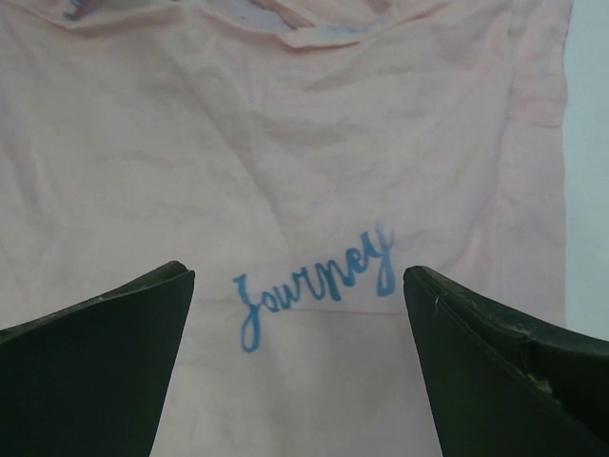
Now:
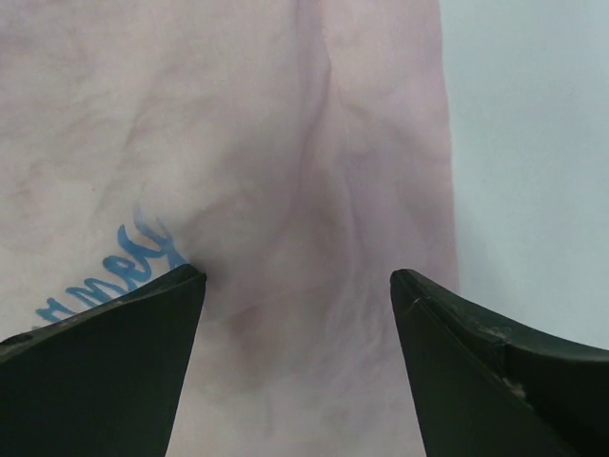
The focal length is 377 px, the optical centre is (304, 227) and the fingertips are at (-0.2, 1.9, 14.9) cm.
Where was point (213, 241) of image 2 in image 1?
[416, 254]
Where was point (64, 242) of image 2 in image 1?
[327, 235]
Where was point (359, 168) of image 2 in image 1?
[508, 234]
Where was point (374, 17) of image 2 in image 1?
[528, 156]
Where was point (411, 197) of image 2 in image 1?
[538, 262]
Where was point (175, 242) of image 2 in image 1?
[392, 249]
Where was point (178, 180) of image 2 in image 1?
[408, 213]
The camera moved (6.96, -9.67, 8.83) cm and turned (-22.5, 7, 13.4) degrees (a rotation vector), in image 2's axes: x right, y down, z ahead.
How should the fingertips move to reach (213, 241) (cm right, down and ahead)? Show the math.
In image 1: (416, 254)
Lens distortion: small
With the camera's turn undone = (416, 254) rotated by (22.5, -7, -13.4) degrees = (358, 81)
Parallax in y = 81 − 241 = -160 px
Pixels from centre = 81 − 227 = -146 px
Depth = (focal length × move down − pixels from centre × move ahead) / parallax = (377 × (-9.67) − (-146) × 8.83) / (-160) = (-3645.59 − (-1289.18)) / (-160) = -2356.41 / (-160) = 14.7 cm
Right of the camera = (x − centre x) × depth / focal length = (213 − 304) × 14.7 / 377 = -3.5 cm
Down from the camera = (y − centre y) × depth / focal length = (241 − 227) × 14.7 / 377 = 0.5 cm
Offset = (right, down, depth) − fingertips = (-3.5, 0.5, 14.7) − (-0.2, 1.9, 14.9) = (-3.3, -1.4, -0.2) cm
Between the fingers? maybe
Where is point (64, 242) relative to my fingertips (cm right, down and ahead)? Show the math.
In image 1: (327, 235)
Lens distortion: small
With the camera's turn undone = (327, 235) rotated by (22.5, -7, -13.4) degrees = (264, 81)
Parallax in x = 264 − 64 = 200 px
Pixels from centre = 264 − 304 = -40 px
Depth = (focal length × move right − pixels from centre × move ahead) / parallax = (377 × 6.96 − (-40) × 8.83) / 200 = (2623.92 − (-353.2)) / 200 = 2977.12 / 200 = 14.9 cm
Right of the camera ≈ -9.7 cm
Down from the camera ≈ 0.6 cm
Offset = (right, down, depth) − fingertips = (-9.7, 0.6, 14.9) − (-0.2, 1.9, 14.9) = (-9.5, -1.3, 0.0) cm
Between the fingers? no
